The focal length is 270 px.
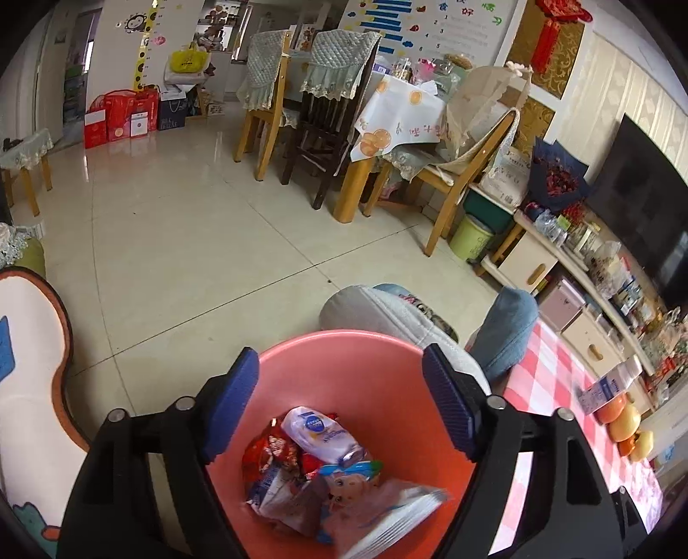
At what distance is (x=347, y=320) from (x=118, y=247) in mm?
1016

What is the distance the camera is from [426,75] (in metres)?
0.974

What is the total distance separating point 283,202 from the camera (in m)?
1.328

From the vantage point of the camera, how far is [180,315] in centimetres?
69.5

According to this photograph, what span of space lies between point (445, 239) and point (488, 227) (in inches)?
12.97

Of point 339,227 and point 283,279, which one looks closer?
point 283,279

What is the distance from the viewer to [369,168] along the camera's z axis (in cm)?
115.9

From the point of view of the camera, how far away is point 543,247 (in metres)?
1.062

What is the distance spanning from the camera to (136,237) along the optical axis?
0.845 m

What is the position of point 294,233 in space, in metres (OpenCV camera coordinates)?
(-0.204, -0.214, 1.168)

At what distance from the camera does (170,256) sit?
0.840 meters

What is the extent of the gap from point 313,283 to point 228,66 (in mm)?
3076

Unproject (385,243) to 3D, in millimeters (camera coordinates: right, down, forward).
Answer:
(234, -191, 1331)

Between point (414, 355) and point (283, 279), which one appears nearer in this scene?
point (414, 355)

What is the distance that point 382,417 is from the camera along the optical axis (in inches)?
9.68

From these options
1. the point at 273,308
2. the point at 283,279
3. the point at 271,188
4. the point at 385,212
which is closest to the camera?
the point at 273,308

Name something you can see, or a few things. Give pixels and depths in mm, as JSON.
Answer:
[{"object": "wrappers", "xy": [318, 473], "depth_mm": 231}, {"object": "floor", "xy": [193, 258], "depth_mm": 875}, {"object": "bin", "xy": [365, 378], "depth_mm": 223}]
